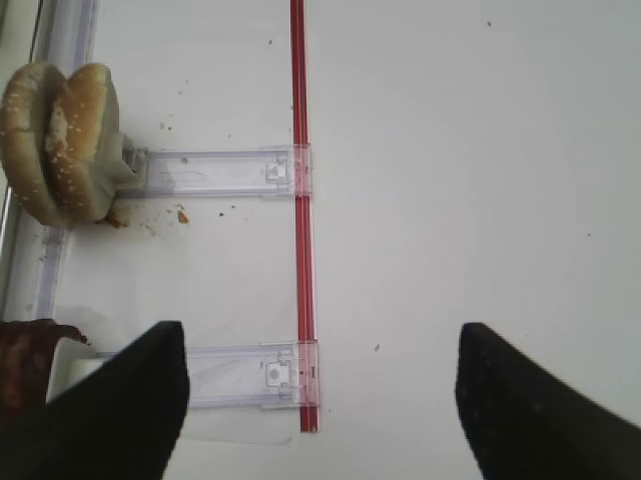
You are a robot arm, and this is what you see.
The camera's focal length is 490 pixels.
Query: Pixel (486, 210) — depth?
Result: In camera coordinates, pixel (486, 210) has a depth of 34.3 cm.
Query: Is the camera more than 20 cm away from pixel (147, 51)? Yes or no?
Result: yes
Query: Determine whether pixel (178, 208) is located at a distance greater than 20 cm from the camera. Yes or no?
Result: yes
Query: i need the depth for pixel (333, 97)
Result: The range from the camera to pixel (333, 97) is 36.9 cm.
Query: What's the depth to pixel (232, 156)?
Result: Pixel (232, 156) appears at a camera distance of 35.0 cm.
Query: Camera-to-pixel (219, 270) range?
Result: From where the picture was taken, pixel (219, 270) is about 32.2 cm away.
